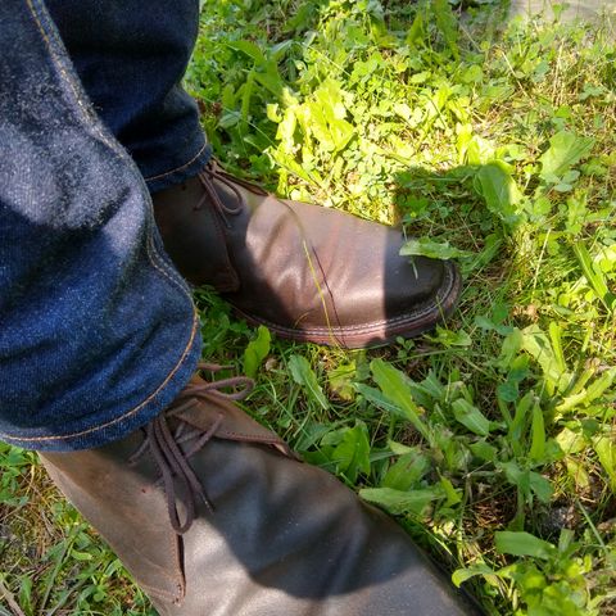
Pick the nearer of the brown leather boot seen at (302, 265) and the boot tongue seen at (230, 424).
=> boot tongue
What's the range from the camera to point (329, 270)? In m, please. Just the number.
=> 0.787
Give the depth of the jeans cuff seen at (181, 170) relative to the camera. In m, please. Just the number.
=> 0.762
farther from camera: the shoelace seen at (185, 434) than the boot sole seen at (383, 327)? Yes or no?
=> No
